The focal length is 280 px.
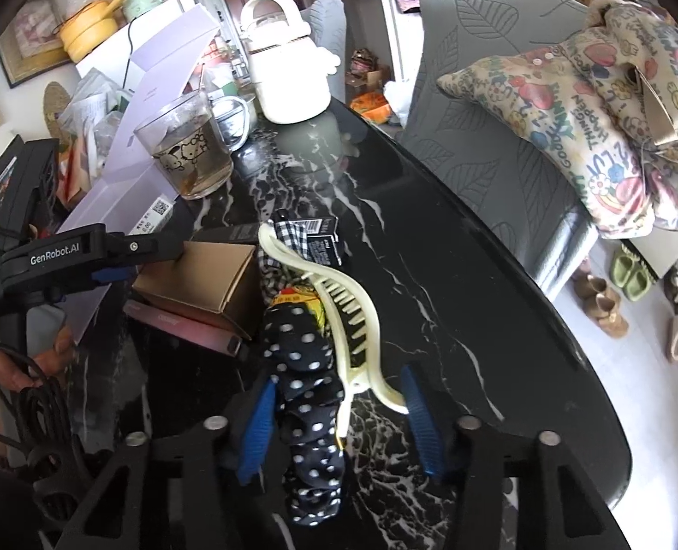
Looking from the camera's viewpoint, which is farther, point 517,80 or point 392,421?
point 517,80

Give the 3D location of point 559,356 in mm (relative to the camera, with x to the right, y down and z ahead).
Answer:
(122, 43, 117)

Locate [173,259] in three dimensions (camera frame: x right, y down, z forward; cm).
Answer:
(-10.9, -1.2, 16.4)

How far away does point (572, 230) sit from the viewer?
0.734ft

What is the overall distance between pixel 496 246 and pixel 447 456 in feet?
0.49

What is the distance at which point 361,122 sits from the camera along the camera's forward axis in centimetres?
31.3

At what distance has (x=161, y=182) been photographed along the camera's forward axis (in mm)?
281

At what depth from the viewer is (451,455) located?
0.06 m

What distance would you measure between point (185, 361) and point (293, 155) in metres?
0.23

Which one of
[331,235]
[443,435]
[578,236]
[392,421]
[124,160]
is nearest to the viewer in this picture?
[443,435]

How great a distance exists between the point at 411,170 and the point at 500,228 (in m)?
0.17

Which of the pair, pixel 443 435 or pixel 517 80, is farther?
pixel 517 80

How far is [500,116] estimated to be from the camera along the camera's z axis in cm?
21.3

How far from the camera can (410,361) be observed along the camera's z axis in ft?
0.45

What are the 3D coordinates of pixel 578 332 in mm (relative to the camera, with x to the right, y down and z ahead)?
(874, 195, 746)

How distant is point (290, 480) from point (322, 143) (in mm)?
308

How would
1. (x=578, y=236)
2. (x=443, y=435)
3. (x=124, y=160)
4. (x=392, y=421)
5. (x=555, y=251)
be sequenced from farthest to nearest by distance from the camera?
(x=124, y=160) > (x=555, y=251) > (x=578, y=236) > (x=392, y=421) > (x=443, y=435)

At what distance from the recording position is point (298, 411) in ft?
0.30

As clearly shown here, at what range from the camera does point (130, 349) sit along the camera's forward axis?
18.3 centimetres

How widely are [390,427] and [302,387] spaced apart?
5.5cm

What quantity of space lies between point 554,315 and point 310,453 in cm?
15.1

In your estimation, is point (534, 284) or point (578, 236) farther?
point (578, 236)

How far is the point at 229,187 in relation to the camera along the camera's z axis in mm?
283
